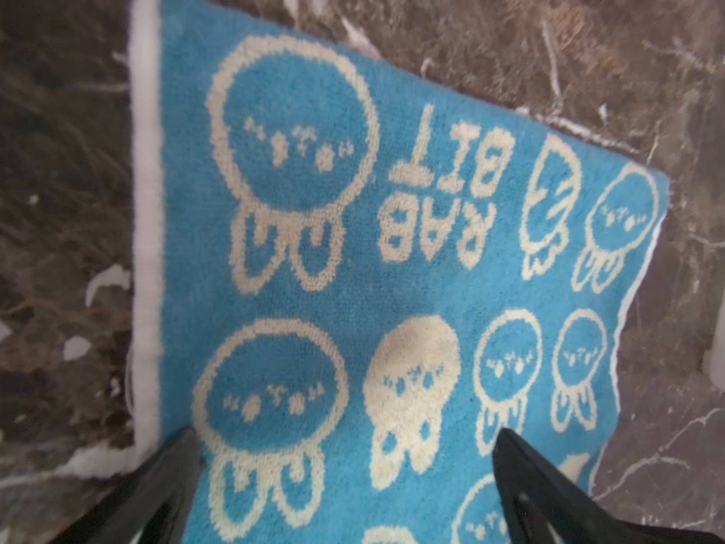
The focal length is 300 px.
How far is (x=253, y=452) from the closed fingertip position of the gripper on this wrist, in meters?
0.031

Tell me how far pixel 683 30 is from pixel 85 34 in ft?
1.062

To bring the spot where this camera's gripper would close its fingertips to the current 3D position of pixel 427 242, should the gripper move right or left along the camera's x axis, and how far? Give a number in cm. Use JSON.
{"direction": "right", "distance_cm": 3.3}

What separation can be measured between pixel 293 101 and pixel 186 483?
112 mm

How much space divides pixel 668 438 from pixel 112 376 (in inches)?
16.11

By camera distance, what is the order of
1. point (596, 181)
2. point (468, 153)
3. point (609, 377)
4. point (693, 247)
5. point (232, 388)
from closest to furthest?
1. point (232, 388)
2. point (468, 153)
3. point (596, 181)
4. point (609, 377)
5. point (693, 247)

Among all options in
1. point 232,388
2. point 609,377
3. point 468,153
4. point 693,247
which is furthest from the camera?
point 693,247

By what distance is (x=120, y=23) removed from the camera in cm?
7.6

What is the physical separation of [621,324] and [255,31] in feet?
0.830

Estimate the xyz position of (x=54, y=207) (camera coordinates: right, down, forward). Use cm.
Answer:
(-7.9, -1.5, 7.3)

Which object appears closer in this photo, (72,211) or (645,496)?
(72,211)

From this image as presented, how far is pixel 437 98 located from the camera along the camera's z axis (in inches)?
4.78

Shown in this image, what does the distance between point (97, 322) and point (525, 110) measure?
7.38 inches

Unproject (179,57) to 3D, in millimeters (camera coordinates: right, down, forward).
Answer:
(-50, -55, 81)

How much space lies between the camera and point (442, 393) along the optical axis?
0.461ft

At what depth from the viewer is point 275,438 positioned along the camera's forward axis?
10.4cm

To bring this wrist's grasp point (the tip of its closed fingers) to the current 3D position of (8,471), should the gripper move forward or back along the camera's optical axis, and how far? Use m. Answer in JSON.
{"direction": "back", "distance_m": 0.020}

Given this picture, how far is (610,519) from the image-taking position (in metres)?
0.064

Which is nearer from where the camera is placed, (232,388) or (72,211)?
(72,211)

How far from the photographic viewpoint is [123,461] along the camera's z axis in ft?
0.285

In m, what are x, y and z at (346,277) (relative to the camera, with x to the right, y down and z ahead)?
(-0.006, 0.002, 0.111)

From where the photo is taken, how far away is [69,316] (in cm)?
7.7

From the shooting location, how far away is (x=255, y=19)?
0.089 meters

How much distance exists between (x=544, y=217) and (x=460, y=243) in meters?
0.054

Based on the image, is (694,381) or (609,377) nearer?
(609,377)

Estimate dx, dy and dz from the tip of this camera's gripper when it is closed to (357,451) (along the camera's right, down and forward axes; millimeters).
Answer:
(5, 16, 28)

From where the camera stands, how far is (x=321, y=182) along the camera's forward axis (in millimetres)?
103
